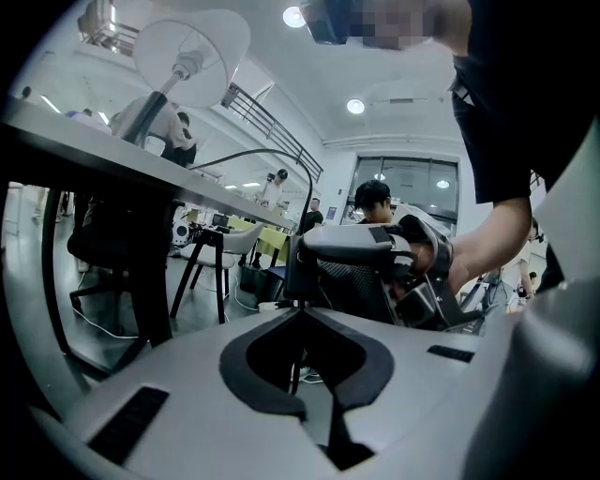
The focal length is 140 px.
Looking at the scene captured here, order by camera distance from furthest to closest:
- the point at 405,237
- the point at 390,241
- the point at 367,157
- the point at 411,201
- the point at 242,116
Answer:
the point at 367,157 → the point at 411,201 → the point at 242,116 → the point at 405,237 → the point at 390,241

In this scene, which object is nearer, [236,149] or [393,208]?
[236,149]

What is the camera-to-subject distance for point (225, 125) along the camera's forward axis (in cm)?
219.5

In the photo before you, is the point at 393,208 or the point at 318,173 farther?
the point at 318,173

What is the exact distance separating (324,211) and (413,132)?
3852 mm

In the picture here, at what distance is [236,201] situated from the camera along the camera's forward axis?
0.458ft

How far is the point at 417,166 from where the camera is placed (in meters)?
3.394

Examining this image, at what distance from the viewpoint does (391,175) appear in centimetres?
384.0

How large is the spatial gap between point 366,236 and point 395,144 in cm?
542.4

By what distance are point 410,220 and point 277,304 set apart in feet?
2.528

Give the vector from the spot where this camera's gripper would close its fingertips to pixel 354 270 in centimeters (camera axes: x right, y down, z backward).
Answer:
(4.6, -2.3, -2.6)

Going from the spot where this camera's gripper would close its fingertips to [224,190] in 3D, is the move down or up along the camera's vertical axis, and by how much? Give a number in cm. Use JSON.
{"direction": "up", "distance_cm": 10.1}

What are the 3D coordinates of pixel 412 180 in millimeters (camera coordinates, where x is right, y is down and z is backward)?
(3371, -1820, -3467)

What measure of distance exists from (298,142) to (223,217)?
3.126 meters

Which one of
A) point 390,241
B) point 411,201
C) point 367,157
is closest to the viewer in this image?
point 390,241

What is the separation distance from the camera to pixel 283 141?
3477 millimetres

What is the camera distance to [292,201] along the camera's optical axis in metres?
5.433

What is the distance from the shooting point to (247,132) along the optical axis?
2.521 meters

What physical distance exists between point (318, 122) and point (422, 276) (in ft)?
18.346

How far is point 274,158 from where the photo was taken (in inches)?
130.52

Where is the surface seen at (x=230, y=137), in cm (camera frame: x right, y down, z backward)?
(-146.2, -214.1, -238.3)

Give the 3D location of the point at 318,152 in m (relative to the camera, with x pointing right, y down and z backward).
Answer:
(0.633, -3.187, -4.626)

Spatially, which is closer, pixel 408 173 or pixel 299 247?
pixel 299 247

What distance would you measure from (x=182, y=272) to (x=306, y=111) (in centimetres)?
516.0

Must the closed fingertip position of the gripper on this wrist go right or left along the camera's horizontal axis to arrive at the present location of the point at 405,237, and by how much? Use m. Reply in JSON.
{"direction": "right", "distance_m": 0.099}

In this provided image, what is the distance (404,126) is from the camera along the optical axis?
2987 mm

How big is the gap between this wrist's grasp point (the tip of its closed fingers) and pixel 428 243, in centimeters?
12.8
